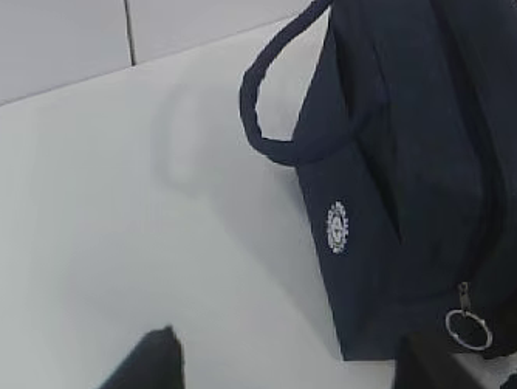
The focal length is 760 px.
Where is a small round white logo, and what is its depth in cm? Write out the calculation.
Pixel: (338, 223)
Edges: (337, 202), (337, 253)
Apparent size = 253 − 202 = 51 px
True size ≈ 3.3 cm
Depth = focal length × true size ÷ apparent size = 760 × 3.3 ÷ 51 = 49.2 cm
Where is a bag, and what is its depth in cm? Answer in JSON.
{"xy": [434, 146], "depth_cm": 38.9}
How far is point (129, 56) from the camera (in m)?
0.70
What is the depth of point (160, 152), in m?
0.63
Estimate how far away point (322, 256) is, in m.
0.53
